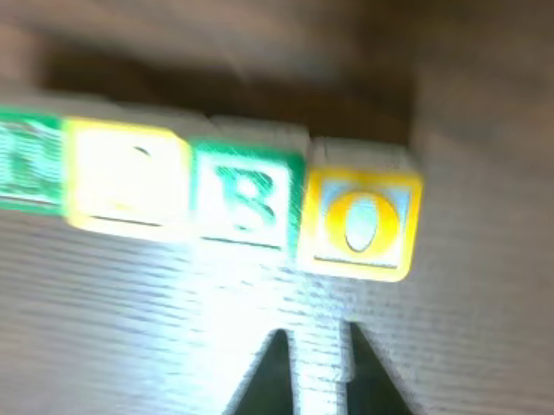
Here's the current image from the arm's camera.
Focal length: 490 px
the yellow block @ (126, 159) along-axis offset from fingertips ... 4.7 cm
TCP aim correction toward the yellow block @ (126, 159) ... 4.7 cm left, 2.5 cm up
